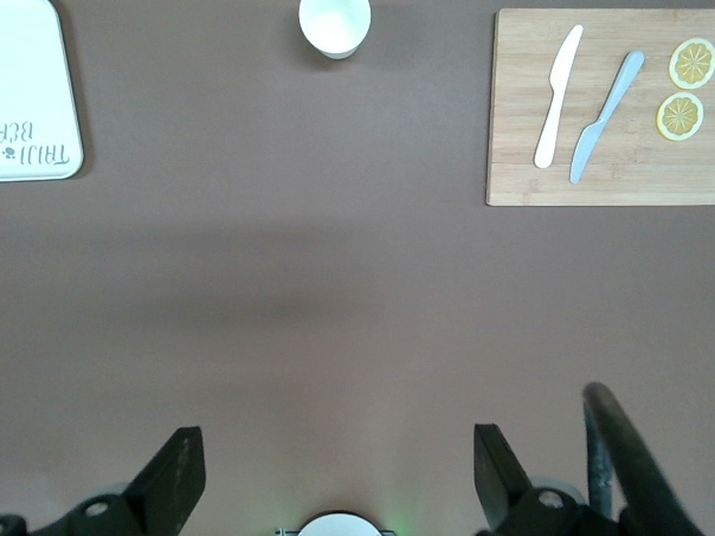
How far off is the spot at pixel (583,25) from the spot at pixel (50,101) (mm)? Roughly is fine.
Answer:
666 mm.
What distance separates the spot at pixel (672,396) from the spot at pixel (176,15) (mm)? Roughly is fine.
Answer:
859 mm.
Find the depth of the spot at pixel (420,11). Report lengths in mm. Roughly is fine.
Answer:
554 mm.
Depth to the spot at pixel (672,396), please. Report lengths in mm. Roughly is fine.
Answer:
666 mm.
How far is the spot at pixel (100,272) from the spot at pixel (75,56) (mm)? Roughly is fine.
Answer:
275 mm.
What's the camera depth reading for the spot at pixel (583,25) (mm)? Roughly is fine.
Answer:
542 mm.
